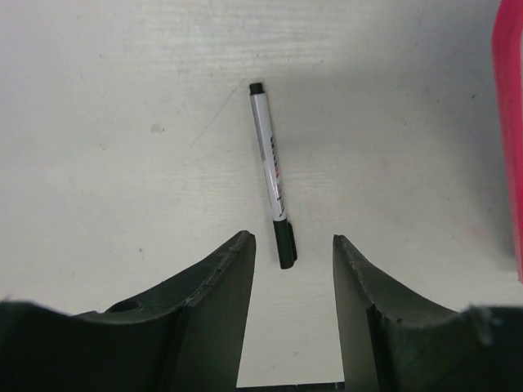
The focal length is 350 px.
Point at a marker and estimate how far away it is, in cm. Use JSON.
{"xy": [258, 97], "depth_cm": 24.5}
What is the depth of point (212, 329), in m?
0.086
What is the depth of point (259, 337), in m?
0.321
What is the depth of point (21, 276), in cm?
28.7
